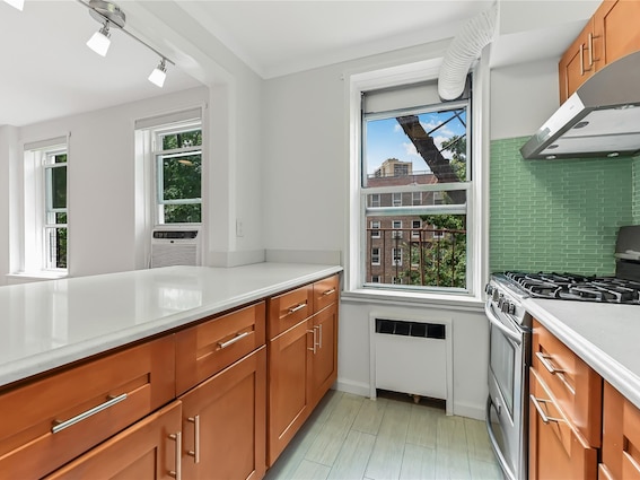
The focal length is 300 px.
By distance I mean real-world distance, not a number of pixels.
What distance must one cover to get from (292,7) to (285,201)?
1224 mm

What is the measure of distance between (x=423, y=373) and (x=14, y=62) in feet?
12.1

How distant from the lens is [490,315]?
1.49 m

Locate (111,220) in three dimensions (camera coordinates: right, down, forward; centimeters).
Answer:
(-203, -19, 298)

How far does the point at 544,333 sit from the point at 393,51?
1911 millimetres

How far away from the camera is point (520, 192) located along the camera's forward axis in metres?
1.79

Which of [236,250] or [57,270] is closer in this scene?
[236,250]

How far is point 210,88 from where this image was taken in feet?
6.97

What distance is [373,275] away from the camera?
7.72 ft

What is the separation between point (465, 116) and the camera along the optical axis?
209cm

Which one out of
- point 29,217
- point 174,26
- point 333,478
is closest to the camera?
point 333,478

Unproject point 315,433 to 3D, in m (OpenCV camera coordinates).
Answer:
(-0.02, 1.09, 1.72)

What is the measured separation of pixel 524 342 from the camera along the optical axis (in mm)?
1142

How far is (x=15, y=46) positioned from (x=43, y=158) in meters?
2.00

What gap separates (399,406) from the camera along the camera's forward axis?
2002 mm

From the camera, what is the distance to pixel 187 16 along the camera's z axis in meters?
1.74

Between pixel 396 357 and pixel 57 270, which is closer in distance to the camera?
pixel 396 357

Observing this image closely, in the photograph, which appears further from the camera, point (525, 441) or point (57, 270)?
point (57, 270)

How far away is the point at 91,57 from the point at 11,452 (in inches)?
104

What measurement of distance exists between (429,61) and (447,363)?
6.35 feet

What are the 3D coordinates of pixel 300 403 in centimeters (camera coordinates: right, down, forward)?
(-10, 86, 160)

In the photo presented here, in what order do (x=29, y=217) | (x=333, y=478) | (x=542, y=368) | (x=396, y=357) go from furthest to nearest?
1. (x=29, y=217)
2. (x=396, y=357)
3. (x=333, y=478)
4. (x=542, y=368)

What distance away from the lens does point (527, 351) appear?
1.15m
